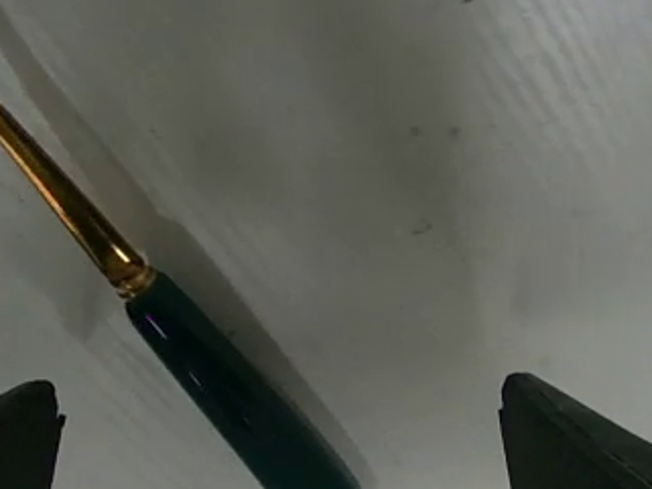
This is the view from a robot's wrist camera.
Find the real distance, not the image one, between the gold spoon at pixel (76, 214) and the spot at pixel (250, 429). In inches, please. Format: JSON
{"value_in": 2.2}

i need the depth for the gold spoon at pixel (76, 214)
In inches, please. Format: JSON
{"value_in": 5.5}

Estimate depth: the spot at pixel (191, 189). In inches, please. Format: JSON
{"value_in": 5.7}

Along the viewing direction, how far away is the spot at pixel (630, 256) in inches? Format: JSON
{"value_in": 6.1}

